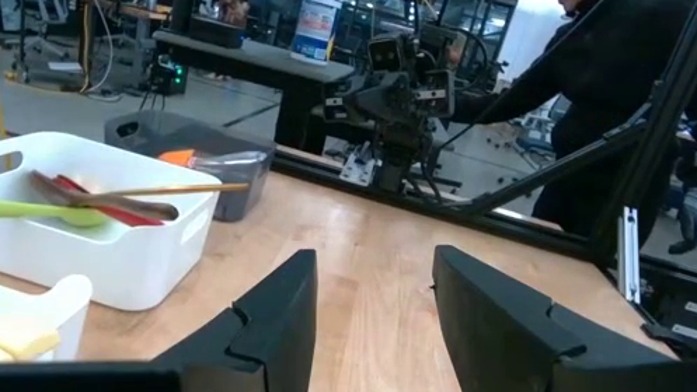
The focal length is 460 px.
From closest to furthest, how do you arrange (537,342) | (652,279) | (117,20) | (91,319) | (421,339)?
(537,342)
(91,319)
(421,339)
(652,279)
(117,20)

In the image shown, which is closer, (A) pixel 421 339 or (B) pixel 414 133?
(A) pixel 421 339

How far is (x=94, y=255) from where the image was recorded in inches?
12.91

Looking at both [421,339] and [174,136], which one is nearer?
[421,339]

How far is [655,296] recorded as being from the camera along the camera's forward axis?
0.742 meters

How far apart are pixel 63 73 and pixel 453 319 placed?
202.16 inches

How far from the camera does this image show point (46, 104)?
3.640 meters

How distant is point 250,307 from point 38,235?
33.5 cm

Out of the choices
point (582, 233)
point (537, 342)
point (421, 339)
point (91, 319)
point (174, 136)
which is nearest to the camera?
point (537, 342)

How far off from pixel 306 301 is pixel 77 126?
153.02 inches

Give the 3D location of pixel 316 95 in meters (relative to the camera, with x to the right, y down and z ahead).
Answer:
(-0.080, -0.242, 1.085)

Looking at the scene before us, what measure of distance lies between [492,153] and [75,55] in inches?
182.10

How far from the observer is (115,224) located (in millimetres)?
459

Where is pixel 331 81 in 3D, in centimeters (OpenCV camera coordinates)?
(-4.2, -27.6, 108.6)

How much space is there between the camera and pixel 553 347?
62 millimetres

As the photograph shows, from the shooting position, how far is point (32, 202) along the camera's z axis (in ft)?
1.410

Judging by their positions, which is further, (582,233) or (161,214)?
(582,233)

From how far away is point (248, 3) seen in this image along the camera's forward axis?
1.042m

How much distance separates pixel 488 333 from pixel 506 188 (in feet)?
2.297

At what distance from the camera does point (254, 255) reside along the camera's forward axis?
487mm

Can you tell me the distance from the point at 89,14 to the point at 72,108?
121.7 cm

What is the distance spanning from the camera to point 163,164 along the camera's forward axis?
440mm

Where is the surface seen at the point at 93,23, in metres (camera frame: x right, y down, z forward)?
(-2.591, -1.756, 4.406)
